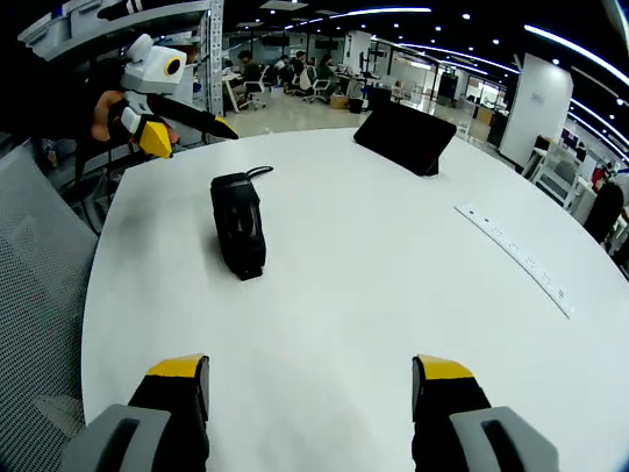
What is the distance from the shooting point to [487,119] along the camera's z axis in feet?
13.94

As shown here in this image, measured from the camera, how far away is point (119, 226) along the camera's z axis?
0.960 feet

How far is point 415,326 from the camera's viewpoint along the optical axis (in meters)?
0.21

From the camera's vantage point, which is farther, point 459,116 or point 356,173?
point 459,116

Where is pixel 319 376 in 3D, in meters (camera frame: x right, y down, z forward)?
(0.005, 0.111, 0.174)

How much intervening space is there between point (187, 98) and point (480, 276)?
1.34 m

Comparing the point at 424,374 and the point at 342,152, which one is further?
the point at 342,152

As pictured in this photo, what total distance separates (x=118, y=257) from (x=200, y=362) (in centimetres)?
26.0

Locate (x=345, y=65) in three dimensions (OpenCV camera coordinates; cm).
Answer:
(72.1, -368.5, 440.1)

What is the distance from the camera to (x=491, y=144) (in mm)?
4101

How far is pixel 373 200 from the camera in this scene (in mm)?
380

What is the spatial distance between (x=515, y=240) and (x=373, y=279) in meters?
0.33

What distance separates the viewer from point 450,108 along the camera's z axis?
4918mm

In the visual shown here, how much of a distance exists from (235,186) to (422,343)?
231mm

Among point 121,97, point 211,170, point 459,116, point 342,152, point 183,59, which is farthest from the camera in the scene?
point 459,116

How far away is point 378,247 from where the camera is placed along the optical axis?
0.30 metres

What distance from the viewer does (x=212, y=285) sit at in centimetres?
23.3

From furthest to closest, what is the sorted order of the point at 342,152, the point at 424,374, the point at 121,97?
the point at 342,152, the point at 121,97, the point at 424,374

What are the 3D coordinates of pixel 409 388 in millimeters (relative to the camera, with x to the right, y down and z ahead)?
(81, 126, 166)

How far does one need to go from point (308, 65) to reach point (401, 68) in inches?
91.16

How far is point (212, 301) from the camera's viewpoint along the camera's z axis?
218 mm

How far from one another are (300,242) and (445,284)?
18.2cm

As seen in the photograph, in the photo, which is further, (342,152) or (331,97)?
(331,97)
